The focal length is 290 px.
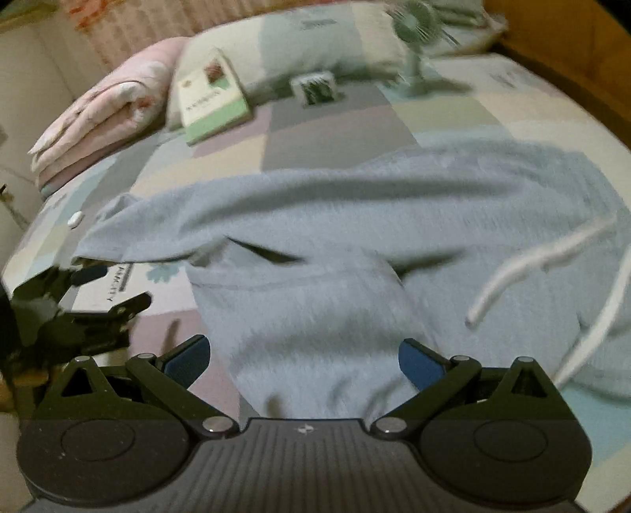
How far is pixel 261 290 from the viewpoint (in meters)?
0.225

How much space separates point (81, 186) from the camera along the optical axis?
761mm

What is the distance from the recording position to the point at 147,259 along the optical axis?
0.387 metres

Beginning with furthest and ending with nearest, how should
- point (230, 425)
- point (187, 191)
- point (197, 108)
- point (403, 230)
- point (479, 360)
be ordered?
point (197, 108) → point (187, 191) → point (403, 230) → point (479, 360) → point (230, 425)

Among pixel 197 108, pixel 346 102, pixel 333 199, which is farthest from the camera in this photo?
pixel 197 108

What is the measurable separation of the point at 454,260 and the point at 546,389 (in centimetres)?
18.9

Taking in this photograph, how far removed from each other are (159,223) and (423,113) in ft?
1.523

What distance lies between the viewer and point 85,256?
0.385 meters

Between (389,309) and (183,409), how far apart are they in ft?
0.461

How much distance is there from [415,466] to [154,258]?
0.421 m

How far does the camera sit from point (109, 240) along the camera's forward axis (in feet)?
1.311

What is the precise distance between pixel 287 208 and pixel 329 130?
20.3 cm

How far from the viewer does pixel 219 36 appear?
57.7cm

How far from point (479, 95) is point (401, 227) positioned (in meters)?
0.407

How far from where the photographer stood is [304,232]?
32.5 centimetres

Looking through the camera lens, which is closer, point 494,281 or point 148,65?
point 494,281

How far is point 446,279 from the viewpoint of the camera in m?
0.228

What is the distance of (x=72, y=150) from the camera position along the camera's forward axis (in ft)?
2.619

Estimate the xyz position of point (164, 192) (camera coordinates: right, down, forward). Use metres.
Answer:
(-0.219, -0.122, 0.404)

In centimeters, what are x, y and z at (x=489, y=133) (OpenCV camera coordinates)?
(27.8, -21.3, 35.4)

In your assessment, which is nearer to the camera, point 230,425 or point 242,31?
point 230,425

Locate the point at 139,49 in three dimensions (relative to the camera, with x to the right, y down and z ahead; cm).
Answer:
(-128.6, -170.4, 149.1)

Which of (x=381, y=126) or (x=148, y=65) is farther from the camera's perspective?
(x=148, y=65)
